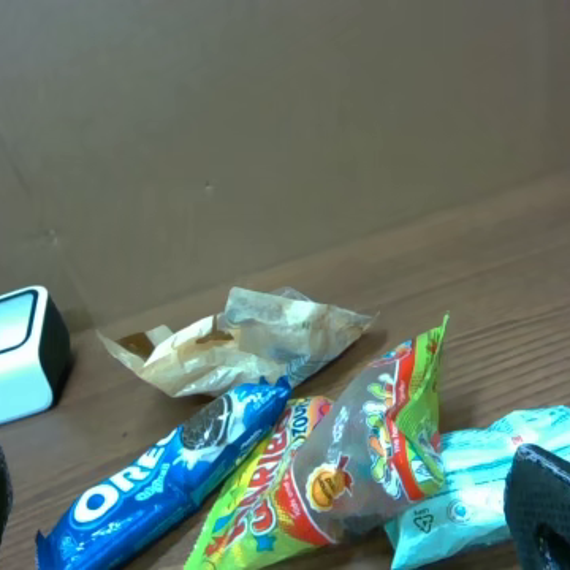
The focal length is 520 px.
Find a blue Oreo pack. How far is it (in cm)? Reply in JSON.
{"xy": [135, 505], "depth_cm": 31.0}
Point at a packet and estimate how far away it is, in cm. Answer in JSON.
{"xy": [314, 493], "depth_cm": 25.2}
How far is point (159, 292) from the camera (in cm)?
64.3
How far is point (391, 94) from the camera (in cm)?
58.1
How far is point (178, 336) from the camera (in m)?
0.385
